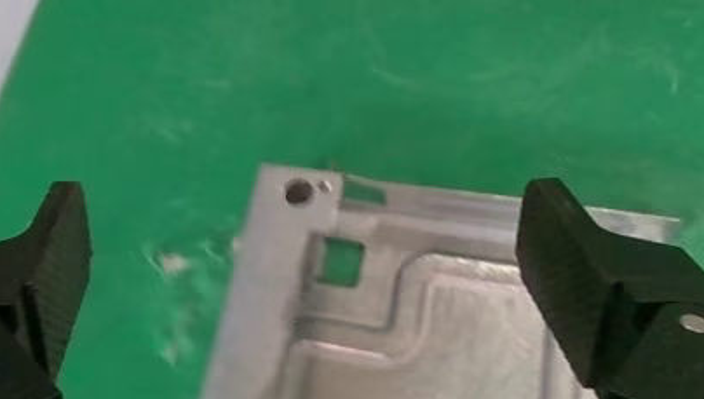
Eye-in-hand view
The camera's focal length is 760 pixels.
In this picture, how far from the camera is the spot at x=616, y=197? About 10.0 in
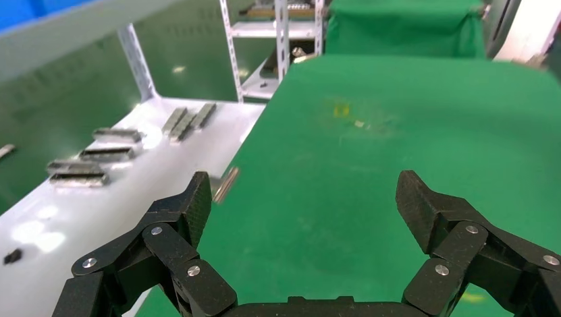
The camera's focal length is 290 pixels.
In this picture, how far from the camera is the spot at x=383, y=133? About 21.1 in
